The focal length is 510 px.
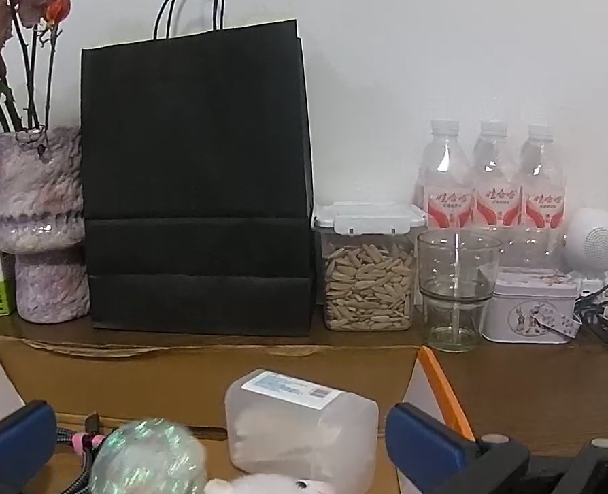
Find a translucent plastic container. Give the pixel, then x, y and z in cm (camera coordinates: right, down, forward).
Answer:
(300,428), at (0.0, 9.8, 26.4)

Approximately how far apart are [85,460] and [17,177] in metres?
0.378

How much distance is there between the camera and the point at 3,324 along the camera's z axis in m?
0.564

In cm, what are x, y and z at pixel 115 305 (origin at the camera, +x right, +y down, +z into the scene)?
(-21.7, 6.6, 55.2)

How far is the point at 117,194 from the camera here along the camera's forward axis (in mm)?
533

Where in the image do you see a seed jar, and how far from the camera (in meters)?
[368, 271], 0.530 meters

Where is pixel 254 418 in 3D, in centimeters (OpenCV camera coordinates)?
(-2.7, 10.0, 28.3)

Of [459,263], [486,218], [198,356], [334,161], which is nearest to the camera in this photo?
[198,356]

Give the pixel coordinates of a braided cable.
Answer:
(76, 465)

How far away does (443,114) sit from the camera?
1.954ft

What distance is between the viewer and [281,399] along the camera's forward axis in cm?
27.4

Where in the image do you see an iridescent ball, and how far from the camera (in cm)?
(151, 475), 22.5 cm

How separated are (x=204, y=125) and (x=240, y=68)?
71 millimetres

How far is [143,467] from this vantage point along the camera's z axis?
0.228 meters

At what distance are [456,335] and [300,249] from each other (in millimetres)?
184

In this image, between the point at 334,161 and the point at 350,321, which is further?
the point at 334,161

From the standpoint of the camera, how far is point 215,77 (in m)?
0.500

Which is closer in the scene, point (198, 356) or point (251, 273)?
point (198, 356)

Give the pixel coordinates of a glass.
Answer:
[457,292]

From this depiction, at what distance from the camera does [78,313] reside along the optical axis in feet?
1.932

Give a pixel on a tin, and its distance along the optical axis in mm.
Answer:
[532, 316], 499 mm

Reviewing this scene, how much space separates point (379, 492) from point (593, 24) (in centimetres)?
62.5

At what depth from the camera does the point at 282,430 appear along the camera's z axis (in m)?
0.271
